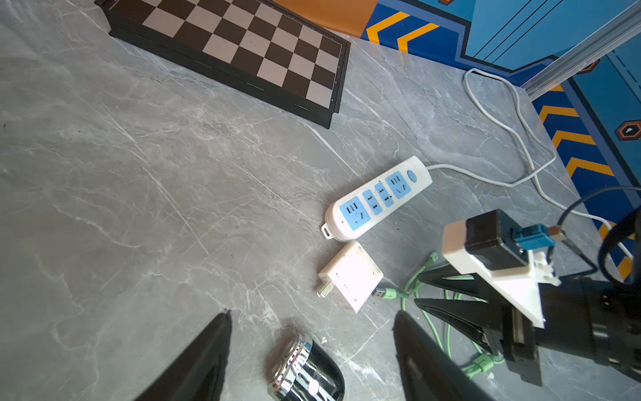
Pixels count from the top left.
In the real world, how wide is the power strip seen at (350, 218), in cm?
4.9
